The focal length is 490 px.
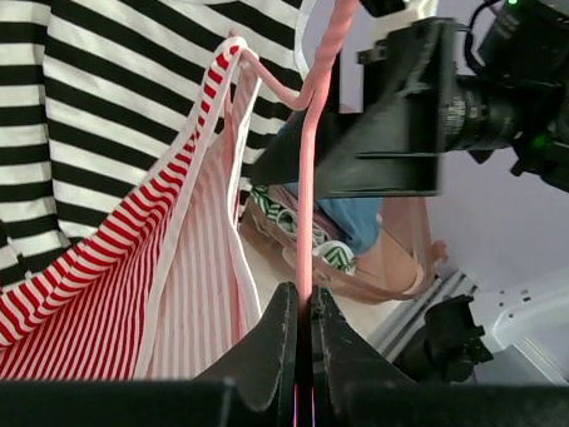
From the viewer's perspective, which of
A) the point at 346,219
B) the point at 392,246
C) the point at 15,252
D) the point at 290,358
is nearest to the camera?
the point at 290,358

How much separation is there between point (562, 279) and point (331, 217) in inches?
12.43

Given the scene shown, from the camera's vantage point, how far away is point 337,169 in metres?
0.27

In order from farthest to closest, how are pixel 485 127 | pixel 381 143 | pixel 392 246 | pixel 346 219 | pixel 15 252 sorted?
pixel 392 246 > pixel 346 219 > pixel 15 252 > pixel 485 127 > pixel 381 143

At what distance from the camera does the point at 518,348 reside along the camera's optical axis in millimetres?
836

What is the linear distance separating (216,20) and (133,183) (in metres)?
0.19

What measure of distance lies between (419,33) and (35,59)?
395 mm

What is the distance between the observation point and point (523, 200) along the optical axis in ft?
2.67

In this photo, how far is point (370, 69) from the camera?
1.152ft

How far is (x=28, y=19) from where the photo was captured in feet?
1.60

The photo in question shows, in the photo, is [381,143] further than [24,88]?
No

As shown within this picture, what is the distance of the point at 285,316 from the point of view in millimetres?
111

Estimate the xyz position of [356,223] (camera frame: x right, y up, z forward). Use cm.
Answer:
(10.6, -1.5, 71.2)

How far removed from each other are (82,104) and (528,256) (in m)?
0.74

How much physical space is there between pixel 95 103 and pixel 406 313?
21.29 inches

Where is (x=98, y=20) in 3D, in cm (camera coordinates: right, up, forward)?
(-18.4, 19.1, 50.0)

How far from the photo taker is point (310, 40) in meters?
0.97

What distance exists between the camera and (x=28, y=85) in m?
0.51

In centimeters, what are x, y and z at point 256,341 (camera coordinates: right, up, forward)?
(-0.5, -2.5, 9.6)

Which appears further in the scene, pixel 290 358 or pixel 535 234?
pixel 535 234

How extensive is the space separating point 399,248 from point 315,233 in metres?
0.17

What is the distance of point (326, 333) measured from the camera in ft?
0.33

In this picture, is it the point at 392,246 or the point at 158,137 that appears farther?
the point at 392,246
